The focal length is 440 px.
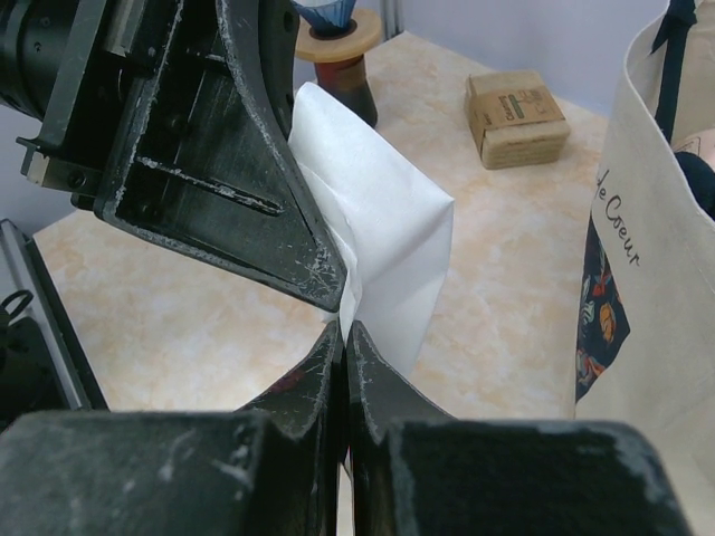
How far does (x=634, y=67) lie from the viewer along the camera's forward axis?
10.90 inches

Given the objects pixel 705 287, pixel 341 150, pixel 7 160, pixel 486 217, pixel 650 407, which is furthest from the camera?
pixel 7 160

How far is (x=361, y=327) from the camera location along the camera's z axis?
0.134 m

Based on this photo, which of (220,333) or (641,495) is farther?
(220,333)

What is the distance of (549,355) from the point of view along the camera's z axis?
40.9 centimetres

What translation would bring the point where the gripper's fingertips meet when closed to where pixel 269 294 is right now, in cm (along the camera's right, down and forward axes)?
(-9.4, 0.5, 34.2)

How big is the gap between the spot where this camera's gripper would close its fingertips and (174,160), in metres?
0.083

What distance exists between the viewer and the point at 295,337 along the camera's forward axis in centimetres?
45.4

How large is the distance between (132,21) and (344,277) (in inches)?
3.90

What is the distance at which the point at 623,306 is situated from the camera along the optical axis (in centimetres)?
26.5

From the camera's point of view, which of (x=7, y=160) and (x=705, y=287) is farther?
(x=7, y=160)

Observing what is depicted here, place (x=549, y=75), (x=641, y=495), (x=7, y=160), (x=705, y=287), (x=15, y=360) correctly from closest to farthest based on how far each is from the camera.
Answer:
(x=641, y=495) → (x=705, y=287) → (x=15, y=360) → (x=7, y=160) → (x=549, y=75)

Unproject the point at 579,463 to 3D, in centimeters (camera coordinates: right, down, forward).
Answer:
(1.6, 1.4, 3.2)

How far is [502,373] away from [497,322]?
0.179ft

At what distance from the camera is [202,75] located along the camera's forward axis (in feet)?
0.482

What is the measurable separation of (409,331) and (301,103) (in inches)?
3.39

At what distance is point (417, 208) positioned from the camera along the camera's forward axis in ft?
0.462

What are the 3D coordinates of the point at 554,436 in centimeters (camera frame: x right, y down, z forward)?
(1.5, 1.2, 3.3)

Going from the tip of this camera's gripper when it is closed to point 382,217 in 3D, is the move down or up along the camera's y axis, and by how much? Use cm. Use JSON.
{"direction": "up", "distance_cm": 3.7}

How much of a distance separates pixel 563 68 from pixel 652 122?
1.582 feet

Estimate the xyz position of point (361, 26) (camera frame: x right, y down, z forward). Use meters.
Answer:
(0.005, -0.299, 0.529)

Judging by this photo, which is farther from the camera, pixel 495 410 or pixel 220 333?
pixel 220 333

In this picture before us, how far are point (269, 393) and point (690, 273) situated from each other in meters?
0.200

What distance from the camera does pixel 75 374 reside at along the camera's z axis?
1.511 feet

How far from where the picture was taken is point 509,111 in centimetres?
54.8

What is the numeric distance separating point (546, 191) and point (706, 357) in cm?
37.8

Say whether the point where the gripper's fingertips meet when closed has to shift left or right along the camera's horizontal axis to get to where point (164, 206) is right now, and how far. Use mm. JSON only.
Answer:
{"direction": "left", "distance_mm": 63}
